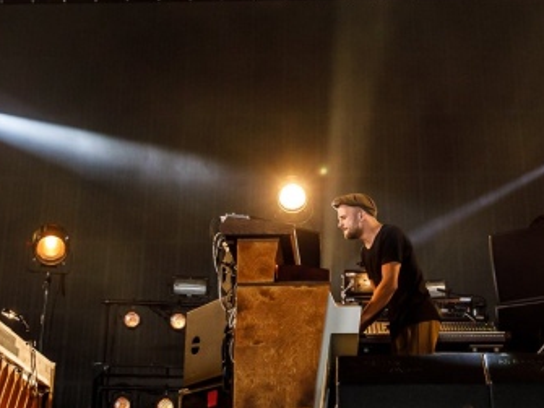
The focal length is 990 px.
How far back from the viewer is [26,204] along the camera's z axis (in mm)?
10414

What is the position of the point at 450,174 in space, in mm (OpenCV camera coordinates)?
(1854, -303, 10241)

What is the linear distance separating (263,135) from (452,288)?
2546mm

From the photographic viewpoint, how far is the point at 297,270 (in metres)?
4.81

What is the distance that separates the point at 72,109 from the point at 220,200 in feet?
6.37

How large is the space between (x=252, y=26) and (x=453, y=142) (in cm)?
257

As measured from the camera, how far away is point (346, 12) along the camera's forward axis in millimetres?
10927

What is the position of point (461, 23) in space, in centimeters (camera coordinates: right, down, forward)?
(209, -198, 1079)

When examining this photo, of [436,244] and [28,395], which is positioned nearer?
[28,395]

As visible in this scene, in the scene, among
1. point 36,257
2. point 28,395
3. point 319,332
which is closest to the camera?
point 319,332

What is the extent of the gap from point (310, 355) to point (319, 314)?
0.64 ft

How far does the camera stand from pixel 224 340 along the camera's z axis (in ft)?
18.6

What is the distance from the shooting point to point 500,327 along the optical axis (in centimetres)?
645

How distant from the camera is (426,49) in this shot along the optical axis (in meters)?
10.7

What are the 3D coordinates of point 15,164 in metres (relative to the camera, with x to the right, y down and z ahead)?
(-2.68, -0.41, 10.53)

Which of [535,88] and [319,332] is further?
[535,88]

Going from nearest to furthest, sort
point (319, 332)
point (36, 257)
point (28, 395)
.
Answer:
point (319, 332)
point (28, 395)
point (36, 257)

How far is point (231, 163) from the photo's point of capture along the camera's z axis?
10432 millimetres

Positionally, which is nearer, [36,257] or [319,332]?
[319,332]

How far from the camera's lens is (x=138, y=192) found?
10.4m

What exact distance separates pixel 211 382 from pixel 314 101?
4899mm

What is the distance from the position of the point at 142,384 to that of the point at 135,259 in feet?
4.13

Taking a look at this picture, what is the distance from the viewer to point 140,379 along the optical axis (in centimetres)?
960
